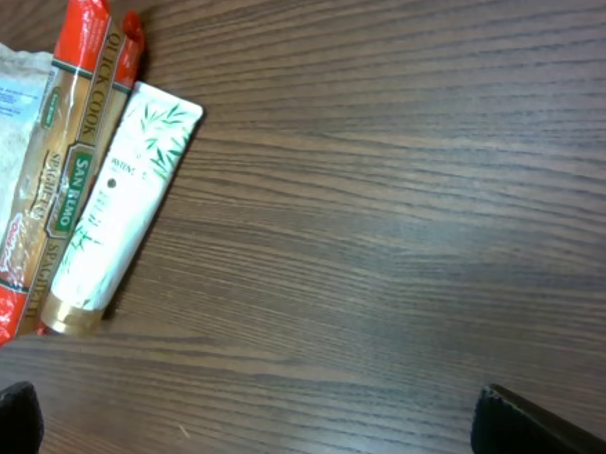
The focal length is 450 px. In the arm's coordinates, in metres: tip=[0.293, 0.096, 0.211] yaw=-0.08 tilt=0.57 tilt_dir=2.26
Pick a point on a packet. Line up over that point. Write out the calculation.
Packet: at (100, 47)
Going straight down, the gripper lands at: (391, 288)
Offset right in the picture ≈ -0.204 m
Offset up in the picture ≈ 0.174 m
Picture right, in the arm's axes = (cos(yaw), sin(yaw)) = (cos(-0.08), sin(-0.08)) = (0.997, -0.080)
Picture up, in the arm's axes = (-sin(yaw), cos(yaw)) = (0.080, 0.997)
Move = offset right * picture right + offset up * picture up = -0.204 * (0.997, -0.080) + 0.174 * (0.080, 0.997) = (-0.189, 0.190) m
Goal = tip + move = (0.293, 0.096) + (-0.189, 0.190) = (0.104, 0.286) m
Length of the move = sqrt((-0.189)^2 + 0.190^2) = 0.268 m
Lined up to begin with (within 0.02 m)? 0.268 >= 0.02, so no
